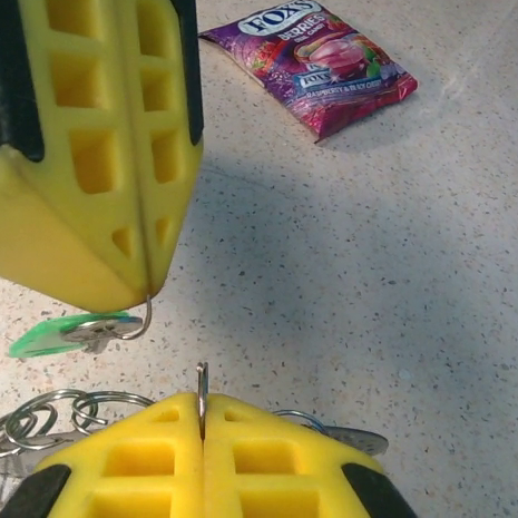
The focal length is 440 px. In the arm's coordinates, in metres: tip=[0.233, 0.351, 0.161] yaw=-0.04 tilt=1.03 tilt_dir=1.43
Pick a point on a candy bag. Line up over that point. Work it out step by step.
Candy bag: pixel (313, 61)
Going straight down, the gripper lands at: (156, 482)
Gap right in the image ≈ 0.117 m
Gap up in the image ≈ 0.315 m
Image right, in the arm's axes = (cos(yaw), sin(yaw)) = (cos(-0.04), sin(-0.04)) = (0.999, -0.040)
Image up, in the arm's axes = (-sin(yaw), cos(yaw)) = (0.040, 0.999)
Move = gap right × image right + gap up × image up = 0.117 × (0.999, -0.040) + 0.315 × (0.040, 0.999) = (0.129, 0.310) m
Goal = tip + move = (0.233, 0.351) + (0.129, 0.310) = (0.362, 0.661) m
Length of the move = √(0.129² + 0.310²) = 0.336 m
Lined up before moving (within 0.02 m)? 0.336 ≥ 0.02, so no
